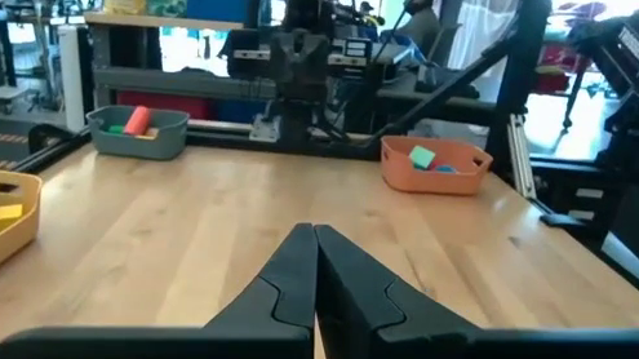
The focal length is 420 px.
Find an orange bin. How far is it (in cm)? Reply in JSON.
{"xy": [464, 155], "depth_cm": 68.8}
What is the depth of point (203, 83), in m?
2.304
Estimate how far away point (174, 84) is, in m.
2.329
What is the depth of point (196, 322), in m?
0.337
